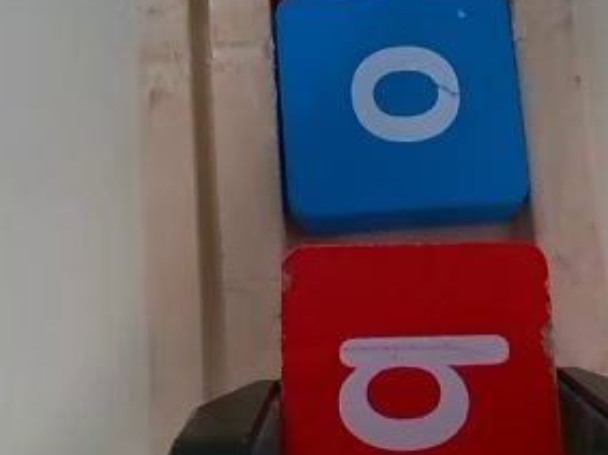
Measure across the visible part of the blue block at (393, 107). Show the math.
True size: about 3.0 cm
Endpoints: (282, 116), (518, 99)
Size in the image = sqrt((518 - 282)^2 + (116 - 99)^2) = 237 px
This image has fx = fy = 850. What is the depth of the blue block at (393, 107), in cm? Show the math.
Depth = focal length * true size / size in the image = 850 * 3.0 / 237 = 10.8 cm
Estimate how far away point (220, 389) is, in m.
0.11
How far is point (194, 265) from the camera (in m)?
0.11
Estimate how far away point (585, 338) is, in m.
0.11
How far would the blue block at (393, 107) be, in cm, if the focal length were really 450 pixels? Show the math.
Depth = focal length * true size / size in the image = 450 * 3.0 / 237 = 5.7 cm
